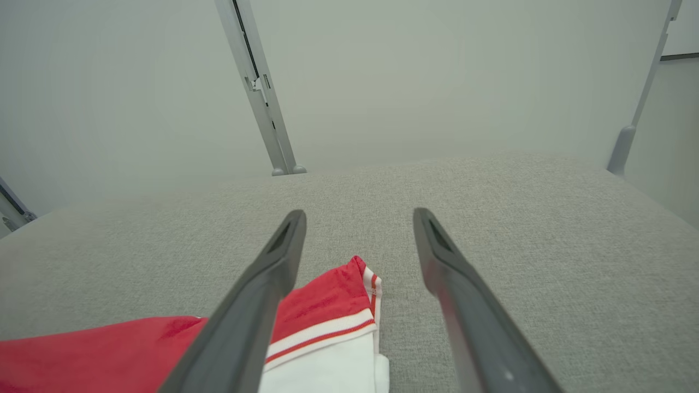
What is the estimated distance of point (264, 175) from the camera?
843 mm

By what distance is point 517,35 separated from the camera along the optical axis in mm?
614

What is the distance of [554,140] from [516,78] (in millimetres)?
223

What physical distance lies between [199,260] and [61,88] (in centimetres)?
86.9

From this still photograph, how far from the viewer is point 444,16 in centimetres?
60.2

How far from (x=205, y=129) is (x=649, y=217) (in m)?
0.919

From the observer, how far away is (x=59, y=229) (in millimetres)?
433

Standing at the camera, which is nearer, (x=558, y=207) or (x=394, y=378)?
(x=394, y=378)

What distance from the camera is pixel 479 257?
0.245 m

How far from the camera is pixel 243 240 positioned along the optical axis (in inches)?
12.39

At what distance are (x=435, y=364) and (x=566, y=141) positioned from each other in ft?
2.748

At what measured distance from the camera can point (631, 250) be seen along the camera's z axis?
0.751ft

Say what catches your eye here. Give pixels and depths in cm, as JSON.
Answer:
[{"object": "partition post", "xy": [257, 88], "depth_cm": 71.3}]

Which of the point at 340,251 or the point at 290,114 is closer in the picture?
the point at 340,251

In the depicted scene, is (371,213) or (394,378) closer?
(394,378)

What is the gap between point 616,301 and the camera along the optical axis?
0.191 m

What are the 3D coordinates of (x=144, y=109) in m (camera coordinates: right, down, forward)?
(-0.586, -0.246, 0.752)

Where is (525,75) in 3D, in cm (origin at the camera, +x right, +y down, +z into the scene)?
(44.0, -30.0, 66.0)
